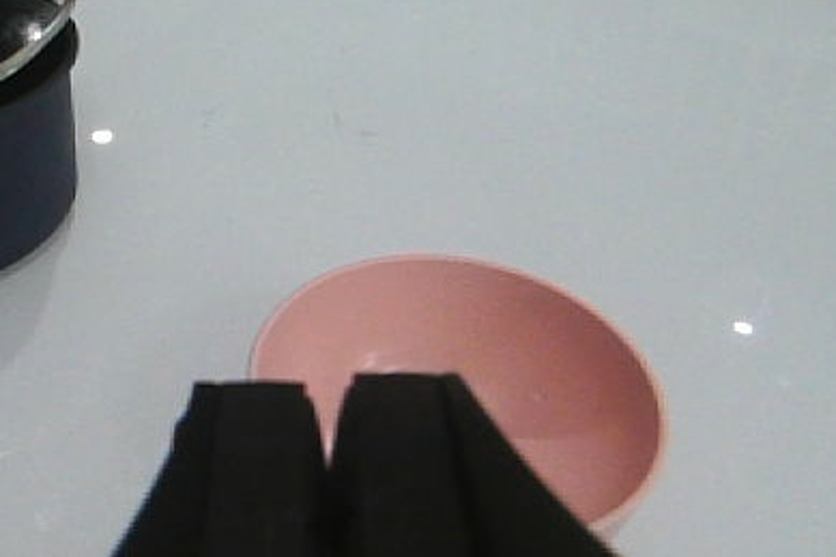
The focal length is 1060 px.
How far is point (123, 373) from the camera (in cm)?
42.5
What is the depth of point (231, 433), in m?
0.098
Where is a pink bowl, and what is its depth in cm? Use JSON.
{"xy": [559, 379], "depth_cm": 39.0}
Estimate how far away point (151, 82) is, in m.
0.635
